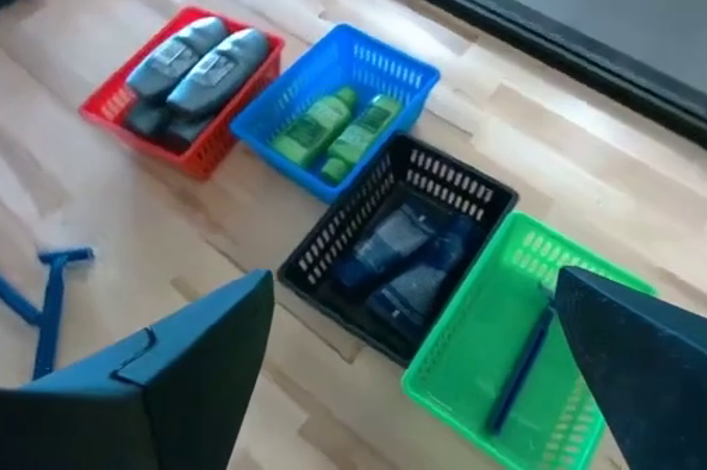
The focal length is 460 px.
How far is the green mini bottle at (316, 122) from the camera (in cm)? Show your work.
Physical span ~ 3.4 cm
Endpoints: (306, 112), (332, 137)
Span in pixels = sqrt((332 - 306)**2 + (137 - 112)**2) = 36 px
Distance from the camera = focal length * physical span / span in pixels = 460 * 3.4 / 36 = 43.4 cm
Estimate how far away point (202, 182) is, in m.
0.411
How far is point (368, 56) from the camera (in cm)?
42.6
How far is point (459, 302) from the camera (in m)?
0.307
